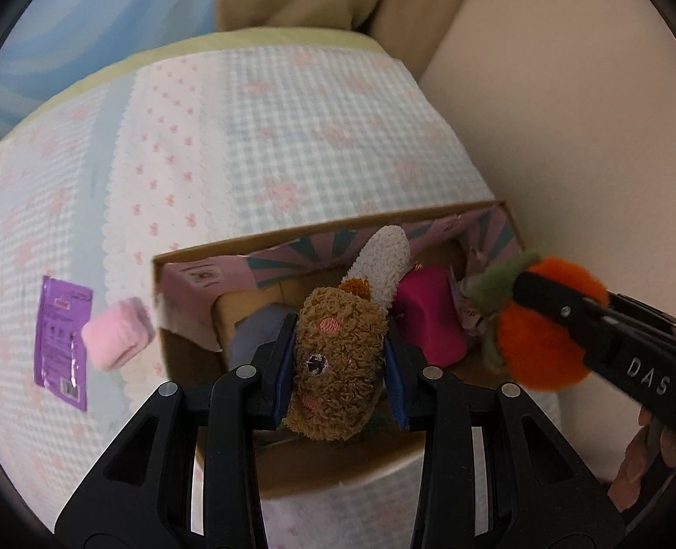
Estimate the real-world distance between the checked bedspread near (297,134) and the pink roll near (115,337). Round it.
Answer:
about 0.35 m
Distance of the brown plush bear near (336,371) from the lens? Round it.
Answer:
about 0.10 m
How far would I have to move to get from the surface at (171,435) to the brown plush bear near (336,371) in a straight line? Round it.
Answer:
about 0.06 m
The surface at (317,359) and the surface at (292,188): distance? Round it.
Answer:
about 0.25 m
